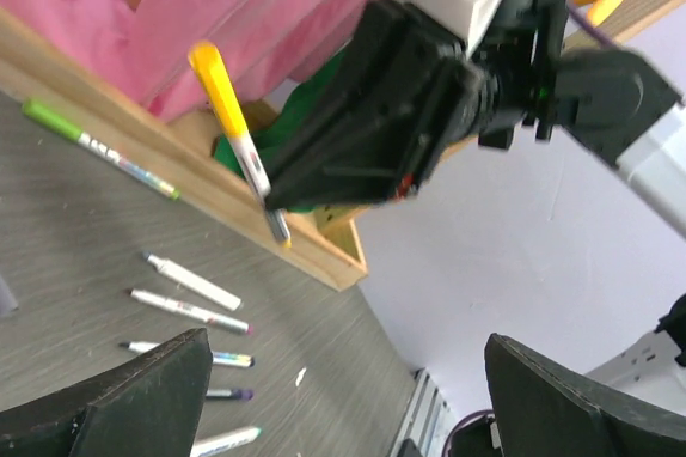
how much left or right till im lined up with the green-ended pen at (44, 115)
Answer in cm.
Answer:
I'd say 24.2 cm to the left.
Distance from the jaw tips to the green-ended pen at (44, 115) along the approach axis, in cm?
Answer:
Around 25.4 cm forward.
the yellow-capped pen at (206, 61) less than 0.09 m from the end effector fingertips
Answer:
no
